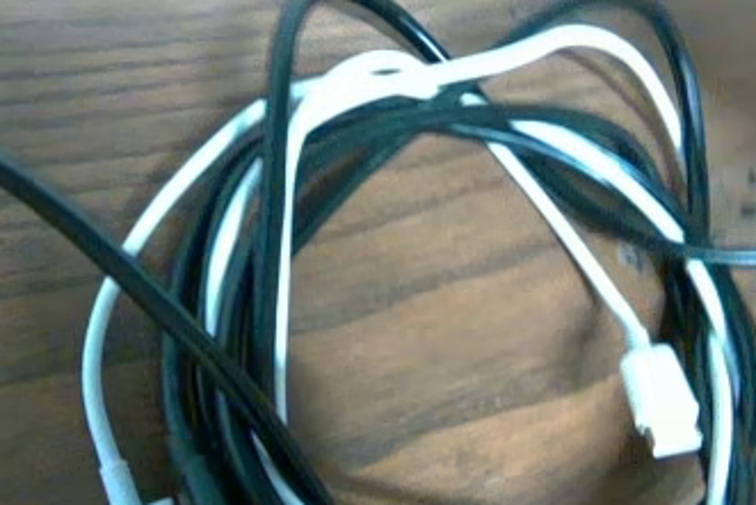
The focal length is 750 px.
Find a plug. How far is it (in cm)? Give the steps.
Position in the image: (654, 380)
Opposite edges: (648, 346), (677, 454)
Span in pixels = √((677 − 648)² + (454 − 346)²) = 112 px
Physical span ≈ 2.3 cm
Distance from the camera = focal length × physical span ÷ span in pixels = 750 × 2.3 ÷ 112 = 15.4 cm
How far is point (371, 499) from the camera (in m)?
0.131
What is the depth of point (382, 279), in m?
0.149
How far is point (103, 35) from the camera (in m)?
0.149
